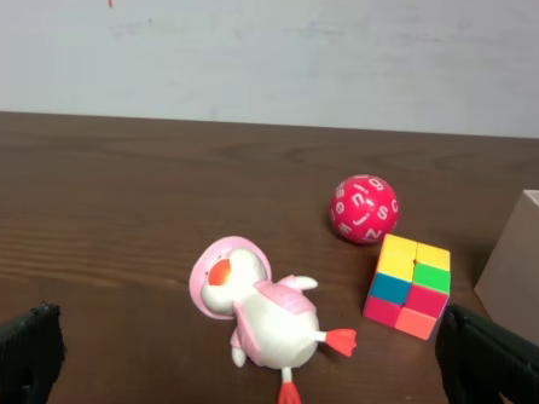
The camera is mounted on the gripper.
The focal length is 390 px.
To bring the colour cube at pixel (406, 300) and the gripper together by moving only the gripper, which way should it go in the camera view: right or left?
=> right
From the camera's view, which side of the gripper is the red toy at pixel (364, 206) on, left or right?
=> right
